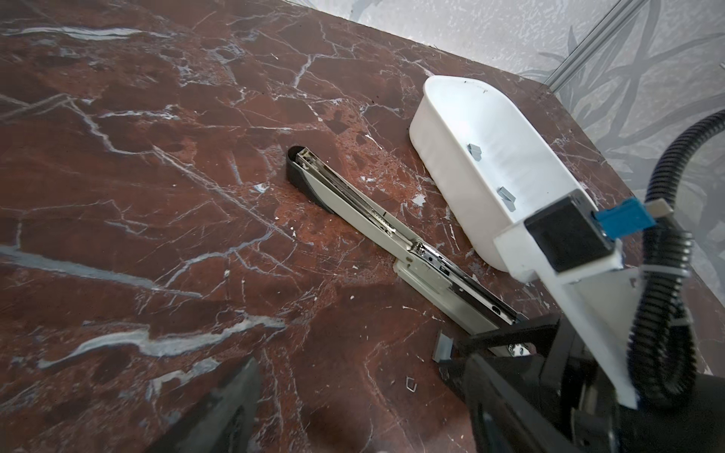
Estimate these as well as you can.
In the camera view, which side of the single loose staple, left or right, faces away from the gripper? right
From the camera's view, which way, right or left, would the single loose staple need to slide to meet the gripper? left
